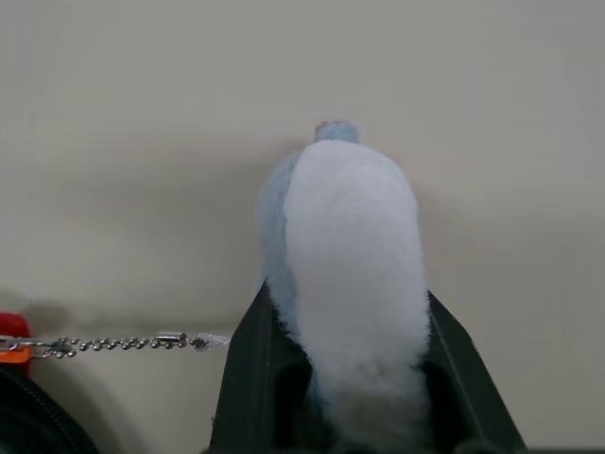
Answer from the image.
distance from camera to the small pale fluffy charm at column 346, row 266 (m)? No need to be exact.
0.06 m.
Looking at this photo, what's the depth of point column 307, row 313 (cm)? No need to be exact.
6 cm.
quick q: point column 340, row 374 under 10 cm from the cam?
Yes.
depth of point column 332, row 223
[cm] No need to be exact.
6 cm.
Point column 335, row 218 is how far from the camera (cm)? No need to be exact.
6 cm.
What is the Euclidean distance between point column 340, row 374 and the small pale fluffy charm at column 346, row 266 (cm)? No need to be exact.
2 cm.
